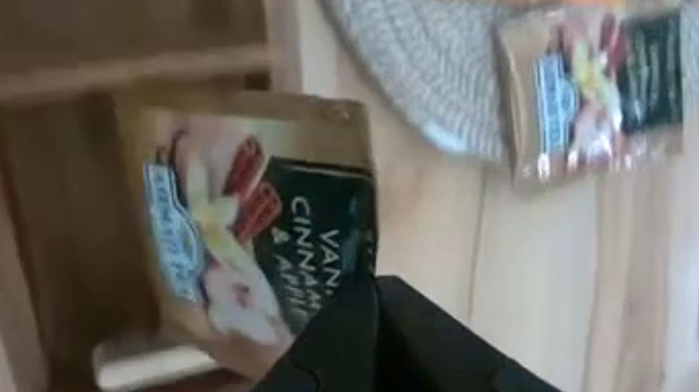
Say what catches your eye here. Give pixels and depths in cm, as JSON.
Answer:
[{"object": "tea packet", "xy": [260, 239], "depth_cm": 12.5}]

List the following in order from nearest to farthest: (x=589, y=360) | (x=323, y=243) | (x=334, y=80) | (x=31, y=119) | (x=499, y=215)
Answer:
(x=323, y=243) → (x=31, y=119) → (x=334, y=80) → (x=499, y=215) → (x=589, y=360)

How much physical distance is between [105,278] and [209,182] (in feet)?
0.29

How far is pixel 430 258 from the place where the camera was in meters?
0.25

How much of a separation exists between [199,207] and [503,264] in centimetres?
16.4

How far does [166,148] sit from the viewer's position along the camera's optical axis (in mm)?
137

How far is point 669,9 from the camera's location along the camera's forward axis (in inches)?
9.63

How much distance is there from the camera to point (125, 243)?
19.8 centimetres

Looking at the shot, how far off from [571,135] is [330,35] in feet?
0.31

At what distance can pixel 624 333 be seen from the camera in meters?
0.31

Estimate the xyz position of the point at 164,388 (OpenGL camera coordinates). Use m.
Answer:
(-0.045, -0.047, -0.160)

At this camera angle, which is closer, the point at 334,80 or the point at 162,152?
the point at 162,152

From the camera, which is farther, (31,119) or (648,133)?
(648,133)

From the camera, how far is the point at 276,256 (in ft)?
0.40

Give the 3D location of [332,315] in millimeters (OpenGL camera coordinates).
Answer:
(-2, -16, -89)

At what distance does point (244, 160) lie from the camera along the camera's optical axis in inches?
4.75

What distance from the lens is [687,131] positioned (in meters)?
0.28

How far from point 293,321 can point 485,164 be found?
5.59 inches
